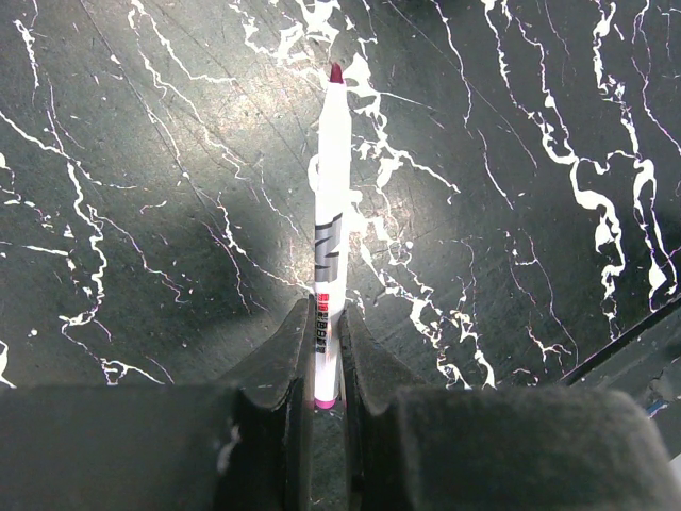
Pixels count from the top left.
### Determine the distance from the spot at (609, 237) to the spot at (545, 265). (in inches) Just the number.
2

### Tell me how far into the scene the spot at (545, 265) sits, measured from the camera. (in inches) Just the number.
11

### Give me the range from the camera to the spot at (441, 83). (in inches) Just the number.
9

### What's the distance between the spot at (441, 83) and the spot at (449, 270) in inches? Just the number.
4

